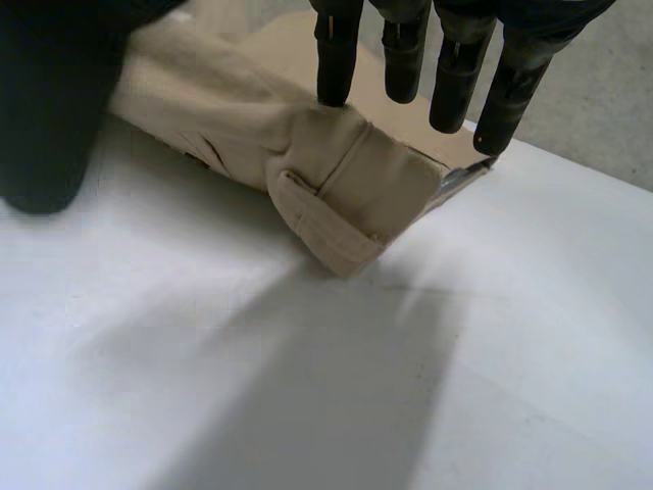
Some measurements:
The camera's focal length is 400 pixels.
[INFO] nearer to lens (the point at (475,425) / the point at (35,408)): The point at (35,408)
[INFO] the point at (570,48) z distance from camera: 55.0 centimeters
[INFO] the point at (54,387) distance to camera: 13.2 centimeters
[INFO] the point at (561,408) vs the point at (484,200) farther: The point at (484,200)
[INFO] distance camera to the point at (625,447): 16.9 centimeters
